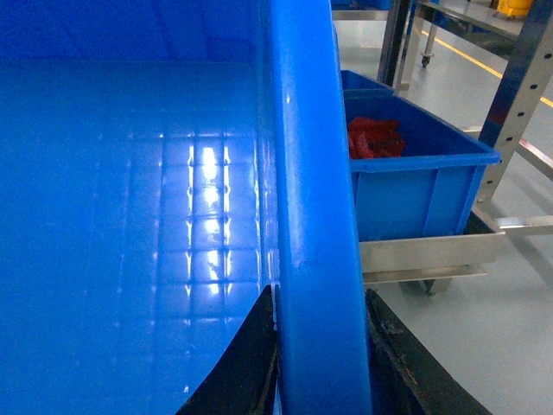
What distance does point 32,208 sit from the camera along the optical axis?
0.225 metres

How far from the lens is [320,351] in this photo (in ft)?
0.225

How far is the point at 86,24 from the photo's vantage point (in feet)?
0.754

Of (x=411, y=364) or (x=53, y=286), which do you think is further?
(x=53, y=286)

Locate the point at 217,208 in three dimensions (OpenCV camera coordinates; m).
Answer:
(-0.044, -0.003, 0.235)

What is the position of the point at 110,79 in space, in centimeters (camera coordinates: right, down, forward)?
(-12.8, -10.1, 25.6)

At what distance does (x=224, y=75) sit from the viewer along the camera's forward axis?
262mm

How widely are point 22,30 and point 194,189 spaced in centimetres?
15.6

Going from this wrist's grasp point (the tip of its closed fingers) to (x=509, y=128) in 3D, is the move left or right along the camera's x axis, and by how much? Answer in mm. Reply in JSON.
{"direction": "right", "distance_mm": 421}

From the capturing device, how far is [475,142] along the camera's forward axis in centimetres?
62.3

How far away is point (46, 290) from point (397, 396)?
0.732 feet

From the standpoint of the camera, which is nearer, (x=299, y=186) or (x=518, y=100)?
(x=299, y=186)

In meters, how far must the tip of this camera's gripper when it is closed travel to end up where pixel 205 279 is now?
0.135

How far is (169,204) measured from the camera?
23.4 cm

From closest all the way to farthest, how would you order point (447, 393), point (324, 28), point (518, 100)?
point (447, 393), point (324, 28), point (518, 100)

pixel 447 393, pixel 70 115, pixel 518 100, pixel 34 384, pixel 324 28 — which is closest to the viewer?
pixel 447 393

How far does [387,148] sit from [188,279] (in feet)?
2.564

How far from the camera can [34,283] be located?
21.3 centimetres

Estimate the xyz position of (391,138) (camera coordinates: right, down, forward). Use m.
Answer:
(0.294, -0.202, 0.927)

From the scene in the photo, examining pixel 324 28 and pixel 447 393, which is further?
pixel 324 28

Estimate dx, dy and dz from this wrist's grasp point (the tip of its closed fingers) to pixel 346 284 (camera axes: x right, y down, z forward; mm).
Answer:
(4, -8, -30)

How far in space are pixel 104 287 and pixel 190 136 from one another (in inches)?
4.59

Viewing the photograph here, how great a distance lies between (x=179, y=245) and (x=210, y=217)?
0.027 meters

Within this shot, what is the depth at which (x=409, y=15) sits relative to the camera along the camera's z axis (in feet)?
3.952

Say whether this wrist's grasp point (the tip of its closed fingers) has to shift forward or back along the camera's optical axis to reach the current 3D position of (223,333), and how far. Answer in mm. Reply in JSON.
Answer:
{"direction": "forward", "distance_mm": 109}

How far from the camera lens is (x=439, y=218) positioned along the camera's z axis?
0.634m
